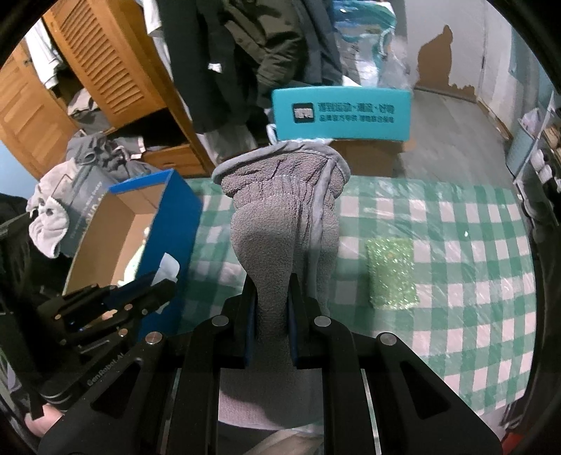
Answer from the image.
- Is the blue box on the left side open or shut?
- Open
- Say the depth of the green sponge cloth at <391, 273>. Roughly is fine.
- ~0.27 m
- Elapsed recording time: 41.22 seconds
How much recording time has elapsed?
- 41.22 seconds
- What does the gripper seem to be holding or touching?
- It seems to be holding a piece of grey fabric.
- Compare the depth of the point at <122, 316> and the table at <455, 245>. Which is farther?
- The table at <455, 245>
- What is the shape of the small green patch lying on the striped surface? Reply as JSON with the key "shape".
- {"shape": "rectangle"}
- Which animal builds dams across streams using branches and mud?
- The beaver
